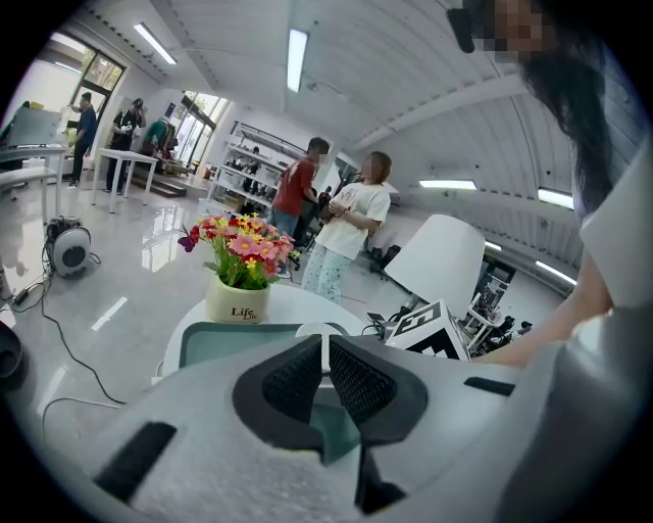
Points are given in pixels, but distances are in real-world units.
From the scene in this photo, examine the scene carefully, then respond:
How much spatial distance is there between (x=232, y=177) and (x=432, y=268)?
11.766 ft

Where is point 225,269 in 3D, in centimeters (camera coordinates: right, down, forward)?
(-17.2, 1.4, 23.4)

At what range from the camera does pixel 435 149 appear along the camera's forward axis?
6.633 ft

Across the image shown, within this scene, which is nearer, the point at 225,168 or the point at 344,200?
the point at 344,200

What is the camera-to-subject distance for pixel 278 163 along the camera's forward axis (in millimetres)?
2734

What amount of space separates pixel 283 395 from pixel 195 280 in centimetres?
156.5

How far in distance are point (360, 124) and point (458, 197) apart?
2767 millimetres

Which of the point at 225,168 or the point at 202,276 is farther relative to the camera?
the point at 225,168

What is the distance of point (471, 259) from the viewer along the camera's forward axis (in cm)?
23.7

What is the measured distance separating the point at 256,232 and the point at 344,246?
2.915ft

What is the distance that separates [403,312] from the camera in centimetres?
35.2

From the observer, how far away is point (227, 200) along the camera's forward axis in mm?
2653

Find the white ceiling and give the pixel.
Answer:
[407, 61]

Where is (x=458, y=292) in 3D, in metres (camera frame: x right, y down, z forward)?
(0.244, 0.059, 0.236)

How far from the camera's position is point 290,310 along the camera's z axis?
371mm

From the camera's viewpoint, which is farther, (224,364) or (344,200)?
(344,200)

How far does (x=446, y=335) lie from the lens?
9.9 cm

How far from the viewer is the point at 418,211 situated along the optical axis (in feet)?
15.077
